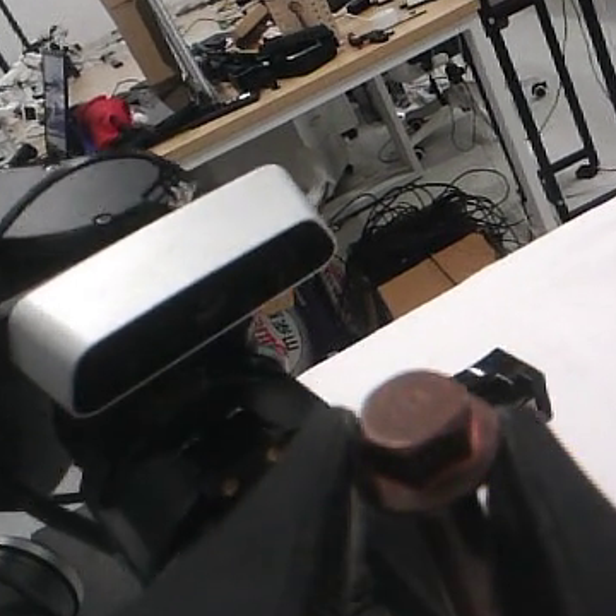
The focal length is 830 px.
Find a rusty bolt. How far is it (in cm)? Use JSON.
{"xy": [428, 432], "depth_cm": 10.4}
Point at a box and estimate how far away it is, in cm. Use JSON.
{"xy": [466, 257], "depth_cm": 206.0}
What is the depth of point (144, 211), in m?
0.199
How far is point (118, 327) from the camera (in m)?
0.170
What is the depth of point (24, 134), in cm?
200.9
